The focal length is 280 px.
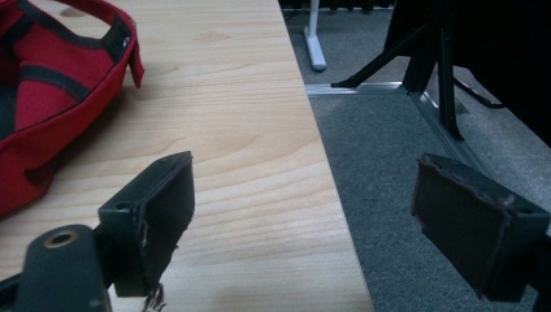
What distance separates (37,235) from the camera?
5.24 inches

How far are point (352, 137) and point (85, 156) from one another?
100.2 cm

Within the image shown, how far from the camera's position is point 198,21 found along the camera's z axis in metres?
0.33

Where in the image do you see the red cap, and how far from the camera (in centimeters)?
(46,98), 16.6 centimeters

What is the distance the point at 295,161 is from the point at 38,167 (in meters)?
0.13

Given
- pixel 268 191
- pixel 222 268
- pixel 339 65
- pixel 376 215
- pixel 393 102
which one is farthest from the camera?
pixel 339 65

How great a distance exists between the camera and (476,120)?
3.794ft

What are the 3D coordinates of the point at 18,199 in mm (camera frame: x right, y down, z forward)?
(-124, 21, 136)

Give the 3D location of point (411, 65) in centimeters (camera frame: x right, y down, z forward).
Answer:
(59.5, -39.3, 122.7)

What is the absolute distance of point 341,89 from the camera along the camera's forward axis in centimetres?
129.0

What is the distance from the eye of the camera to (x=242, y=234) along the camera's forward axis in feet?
0.44

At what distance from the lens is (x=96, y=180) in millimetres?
158

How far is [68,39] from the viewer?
0.667ft

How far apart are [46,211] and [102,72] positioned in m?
0.11

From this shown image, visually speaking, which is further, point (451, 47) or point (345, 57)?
point (345, 57)

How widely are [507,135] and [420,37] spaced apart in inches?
20.26

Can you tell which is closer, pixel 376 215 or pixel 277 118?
pixel 277 118

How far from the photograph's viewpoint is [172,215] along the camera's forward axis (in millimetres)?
79
